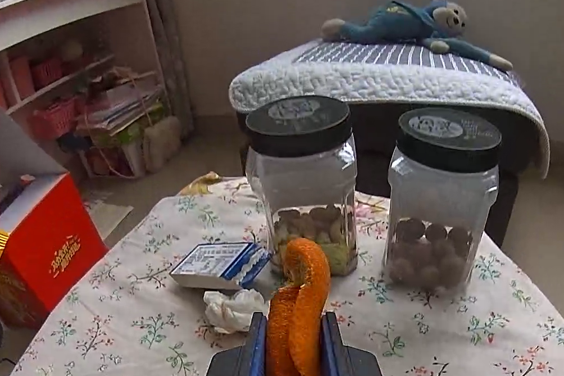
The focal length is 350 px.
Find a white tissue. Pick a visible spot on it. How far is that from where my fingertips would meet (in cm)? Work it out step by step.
Where the fingertips would meet: pixel (299, 335), depth: about 12.9 cm
White tissue: pixel (228, 314), depth: about 29.5 cm
Forward = object depth - fingertip depth = 29.5 - 12.9 = 16.6 cm
Right of the fingertips: about -6.0 cm
Down from the fingertips: about 2.9 cm
Distance = sqrt(forward^2 + right^2 + down^2) = sqrt(16.6^2 + (-6.0)^2 + 2.9^2) = 17.9 cm
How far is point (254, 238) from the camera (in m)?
0.41
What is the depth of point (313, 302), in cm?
10.7
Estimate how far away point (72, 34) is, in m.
0.90
